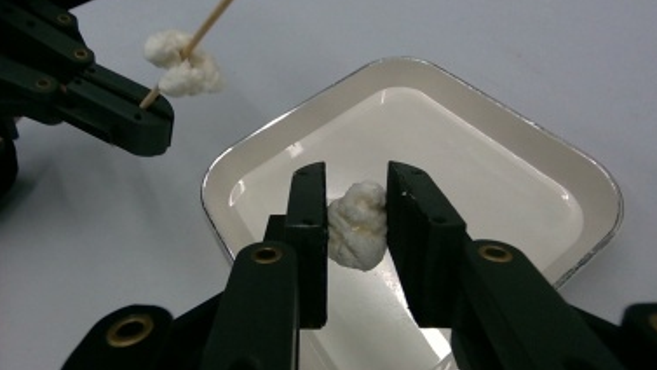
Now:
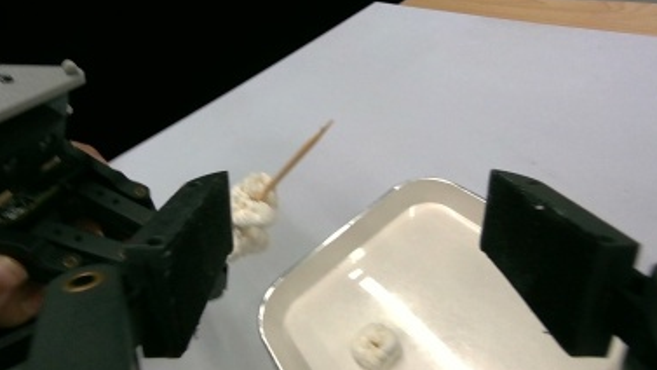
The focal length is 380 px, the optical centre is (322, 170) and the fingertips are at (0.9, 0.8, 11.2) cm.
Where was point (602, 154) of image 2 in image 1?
[593, 52]
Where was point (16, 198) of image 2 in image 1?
out of view
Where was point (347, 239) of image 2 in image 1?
[305, 118]
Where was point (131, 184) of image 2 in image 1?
[53, 8]
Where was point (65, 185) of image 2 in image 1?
out of view
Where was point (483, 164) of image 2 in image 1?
[468, 54]
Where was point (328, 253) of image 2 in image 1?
[282, 131]
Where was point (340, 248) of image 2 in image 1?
[296, 127]
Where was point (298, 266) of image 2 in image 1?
[250, 137]
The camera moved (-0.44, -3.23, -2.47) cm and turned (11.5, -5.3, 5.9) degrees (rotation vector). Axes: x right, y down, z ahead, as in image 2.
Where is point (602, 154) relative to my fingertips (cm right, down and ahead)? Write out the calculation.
Match in image 1: (593, 52)
Lens distortion: small
Without the rotation = (593, 52) rotated by (-11.5, 5.3, -5.9) degrees = (624, 97)
Parallax in y = 97 − 154 = -57 px
Pixels from centre = 97 − 170 = -73 px
Depth = (focal length × move down − pixels from centre × move ahead) ÷ parallax = (380 × (-3.23) − (-73) × (-2.47)) ÷ (-57) = (-1227.4 − 180.31) ÷ (-57) = -1407.71 ÷ (-57) = 24.7 cm
Right of the camera ≈ 18.4 cm
Down from the camera ≈ -1.0 cm
Offset = (right, down, depth) − fingertips = (18.4, -1.0, 24.7) − (0.9, 0.8, 11.2) = (17.5, -1.8, 13.5) cm
Between the fingers? no
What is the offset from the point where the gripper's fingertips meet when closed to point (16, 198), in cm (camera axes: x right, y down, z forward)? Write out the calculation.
Match in image 1: out of view, so can't triangulate
Depth ≈ 16.2 cm
Right of the camera ≈ -13.2 cm
Down from the camera ≈ 1.2 cm
Offset = (right, down, depth) − fingertips = (-13.2, 1.2, 16.2) − (0.9, 0.8, 11.2) = (-14.1, 0.4, 5.0) cm
Between the fingers? no
